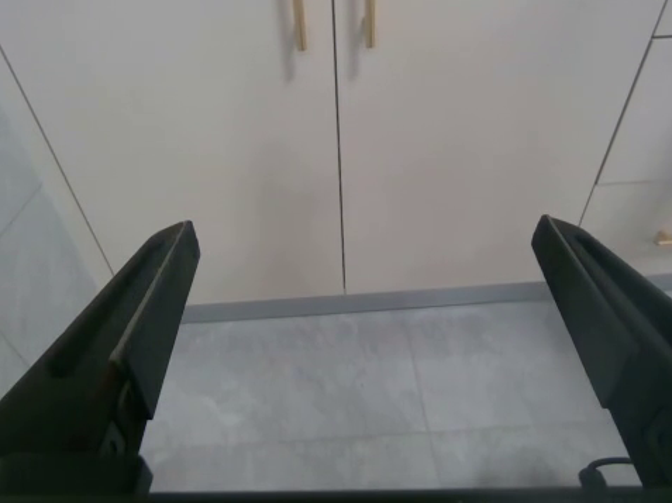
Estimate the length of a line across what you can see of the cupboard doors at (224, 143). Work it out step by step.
Real size ≈ 36.9 cm
Opposite edges: (55, 150), (335, 140)
Size in pixels = √((335 − 55)² + (150 − 140)²) = 280 px
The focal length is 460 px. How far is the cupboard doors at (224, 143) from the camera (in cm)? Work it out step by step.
Depth = focal length × real size / size in pixels = 460 × 36.9 / 280 = 60.6 cm
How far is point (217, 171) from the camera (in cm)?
63.6
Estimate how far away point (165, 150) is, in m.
0.608
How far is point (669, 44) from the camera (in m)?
0.550
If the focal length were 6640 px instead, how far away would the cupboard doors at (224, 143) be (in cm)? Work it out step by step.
Depth = focal length × real size / size in pixels = 6640 × 36.9 / 280 = 875.1 cm
